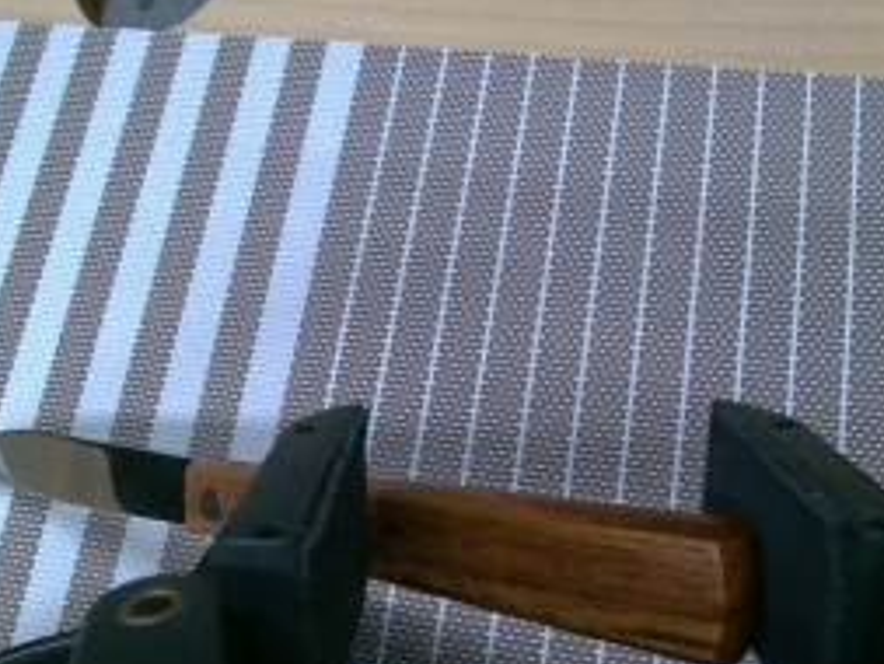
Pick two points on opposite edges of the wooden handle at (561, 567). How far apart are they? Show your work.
Real size ~ 1.5 cm
Endpoints: (555, 624), (568, 503)
Size in the image = sqrt((568 - 555)**2 + (624 - 503)**2) = 122 px
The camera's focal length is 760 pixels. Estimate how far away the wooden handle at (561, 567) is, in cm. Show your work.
Depth = focal length * real size / size in the image = 760 * 1.5 / 122 = 9.3 cm
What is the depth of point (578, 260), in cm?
20.0
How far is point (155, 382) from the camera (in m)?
0.203
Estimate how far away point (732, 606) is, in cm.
8.3
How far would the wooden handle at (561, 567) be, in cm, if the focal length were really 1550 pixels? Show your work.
Depth = focal length * real size / size in the image = 1550 * 1.5 / 122 = 19.1 cm
